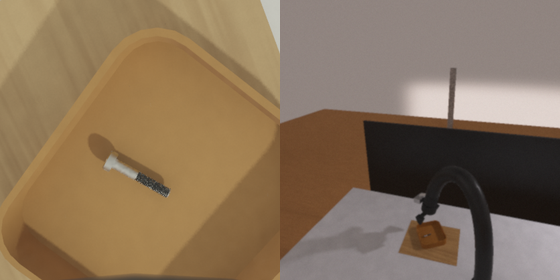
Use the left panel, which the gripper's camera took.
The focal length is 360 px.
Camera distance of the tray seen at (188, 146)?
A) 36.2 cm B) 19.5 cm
B) 19.5 cm
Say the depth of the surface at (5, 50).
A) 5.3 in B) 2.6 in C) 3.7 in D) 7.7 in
D) 7.7 in
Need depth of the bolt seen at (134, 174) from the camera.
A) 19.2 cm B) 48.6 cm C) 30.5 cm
A) 19.2 cm
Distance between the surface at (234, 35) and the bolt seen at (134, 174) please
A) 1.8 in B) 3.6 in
B) 3.6 in
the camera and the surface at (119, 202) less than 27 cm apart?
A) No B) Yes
B) Yes
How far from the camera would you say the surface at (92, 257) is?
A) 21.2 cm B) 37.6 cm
A) 21.2 cm
